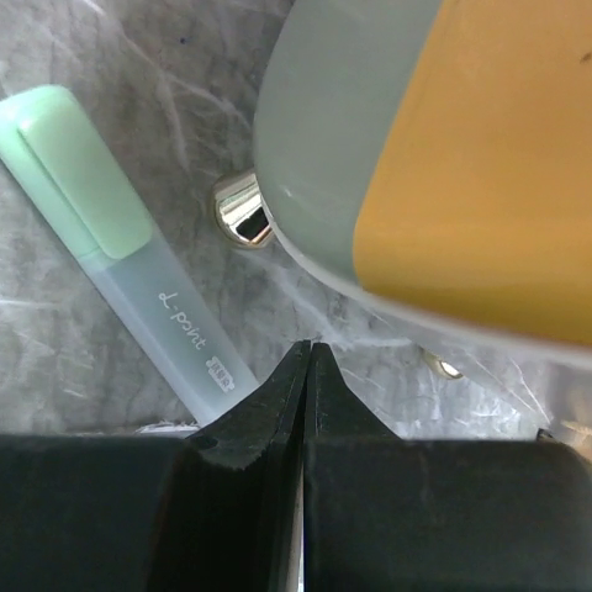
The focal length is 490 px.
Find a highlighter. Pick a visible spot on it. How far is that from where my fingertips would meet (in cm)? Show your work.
Where the fingertips would meet: at (310, 353), depth ~ 14.9 cm
Highlighter: at (40, 130), depth ~ 11.9 cm
Forward = object depth - fingertip depth = 11.9 - 14.9 = -3.0 cm
Right of the fingertips ~ -6.6 cm
Down from the fingertips ~ -5.9 cm
Straight-line distance = sqrt(forward**2 + right**2 + down**2) = sqrt((-3.0)**2 + (-6.6)**2 + (-5.9)**2) = 9.3 cm
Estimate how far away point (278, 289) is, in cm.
18.1
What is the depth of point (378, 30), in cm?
9.2
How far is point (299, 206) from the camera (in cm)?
9.0
